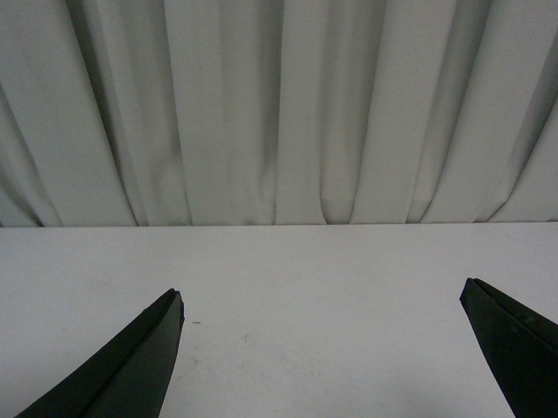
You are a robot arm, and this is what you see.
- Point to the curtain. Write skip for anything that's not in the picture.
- [288, 112]
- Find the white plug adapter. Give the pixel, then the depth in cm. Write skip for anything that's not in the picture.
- skip
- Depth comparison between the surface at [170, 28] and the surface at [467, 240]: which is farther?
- The surface at [467, 240].
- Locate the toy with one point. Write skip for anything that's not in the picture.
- skip
